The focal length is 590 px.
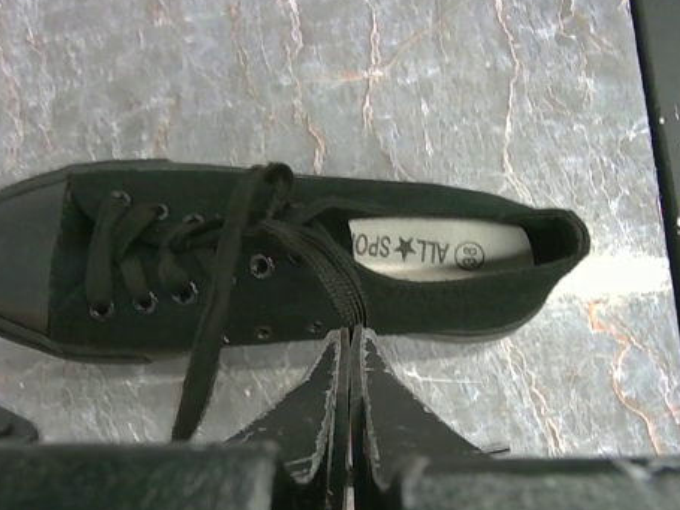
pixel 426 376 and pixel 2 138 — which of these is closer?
pixel 426 376

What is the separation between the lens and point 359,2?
0.311 metres

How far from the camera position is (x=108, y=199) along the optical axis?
0.787 ft

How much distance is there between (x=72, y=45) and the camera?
308 mm

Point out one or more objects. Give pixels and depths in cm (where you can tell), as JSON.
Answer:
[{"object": "shoe", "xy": [262, 269], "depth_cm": 21.9}, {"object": "black lace", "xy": [347, 301]}]

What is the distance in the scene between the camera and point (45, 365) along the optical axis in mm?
265

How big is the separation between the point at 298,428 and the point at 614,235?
236 mm

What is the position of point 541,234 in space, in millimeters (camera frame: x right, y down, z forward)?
(80, -8, 230)

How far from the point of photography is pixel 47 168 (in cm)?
29.0

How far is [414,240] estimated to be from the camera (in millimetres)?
256

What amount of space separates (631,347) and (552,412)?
4.8cm

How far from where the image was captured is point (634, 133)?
28.8 cm

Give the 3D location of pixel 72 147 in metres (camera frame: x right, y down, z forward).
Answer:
(-0.132, -0.053, 0.293)

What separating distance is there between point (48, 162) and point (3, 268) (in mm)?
81

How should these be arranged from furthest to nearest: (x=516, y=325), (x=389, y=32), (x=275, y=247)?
1. (x=389, y=32)
2. (x=516, y=325)
3. (x=275, y=247)

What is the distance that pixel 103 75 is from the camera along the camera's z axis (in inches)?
11.92

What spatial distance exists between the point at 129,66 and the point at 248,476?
0.309 m

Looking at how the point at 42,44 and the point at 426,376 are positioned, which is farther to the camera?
the point at 42,44
